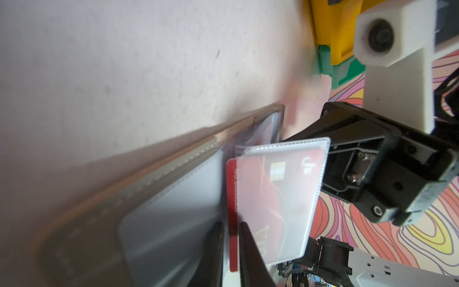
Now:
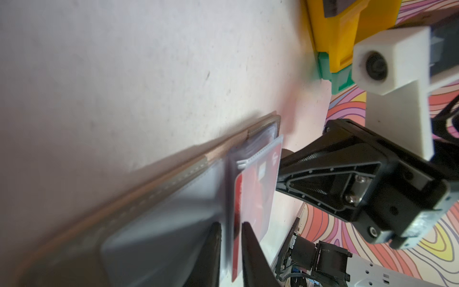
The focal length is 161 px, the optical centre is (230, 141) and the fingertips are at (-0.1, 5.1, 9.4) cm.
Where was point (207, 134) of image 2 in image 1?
[217, 116]
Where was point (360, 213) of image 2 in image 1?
[362, 193]
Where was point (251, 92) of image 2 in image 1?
[257, 77]
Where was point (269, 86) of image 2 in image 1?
[274, 74]
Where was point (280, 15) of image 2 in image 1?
[284, 1]
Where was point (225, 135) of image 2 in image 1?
[233, 120]
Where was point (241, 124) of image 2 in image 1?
[248, 110]
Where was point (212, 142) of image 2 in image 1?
[221, 125]
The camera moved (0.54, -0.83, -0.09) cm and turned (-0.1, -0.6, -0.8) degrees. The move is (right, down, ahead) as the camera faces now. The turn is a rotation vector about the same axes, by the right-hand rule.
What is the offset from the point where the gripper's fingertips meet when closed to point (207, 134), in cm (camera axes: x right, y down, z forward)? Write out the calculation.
Same point in image 1: (217, 116)
Lens distortion: small
Without the rotation = (217, 116) rotated by (0.1, 0.6, 0.8) degrees = (219, 116)
Shift in y = 116 - 134 = -18 px
Pixels from centre = 116 - 141 = -25 px
Depth = (focal length * move down - pixels from centre * move ahead) / shift = (161 * (-0.83) - (-25) * (-0.09)) / (-18) = (-133.63 - 2.25) / (-18) = -135.88 / (-18) = 7.5 cm
Right of the camera = (x - centre x) * depth / focal length = (207 - 230) * 7.5 / 161 = -1.1 cm
Down from the camera = (y - centre y) * depth / focal length = (134 - 141) * 7.5 / 161 = -0.3 cm
Offset = (right, down, depth) - fingertips = (-1.1, -0.3, 7.5) - (-0.1, 5.1, 9.4) = (-1.0, -5.4, -1.9) cm
Between the fingers? no
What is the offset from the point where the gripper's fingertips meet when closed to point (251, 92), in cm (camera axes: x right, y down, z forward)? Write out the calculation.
Same point in image 1: (257, 77)
Lens distortion: small
Without the rotation = (257, 77) rotated by (0.1, 0.6, 0.8) degrees = (260, 77)
Shift in y = 77 - 92 = -15 px
Pixels from centre = 77 - 141 = -64 px
Depth = (focal length * move down - pixels from centre * move ahead) / shift = (161 * (-0.83) - (-64) * (-0.09)) / (-15) = (-133.63 - 5.76) / (-15) = -139.39 / (-15) = 9.3 cm
Right of the camera ≈ 1.2 cm
Down from the camera ≈ -2.6 cm
Offset = (right, down, depth) - fingertips = (1.2, -2.6, 9.3) - (-0.1, 5.1, 9.4) = (1.3, -7.7, -0.1) cm
Between the fingers? no
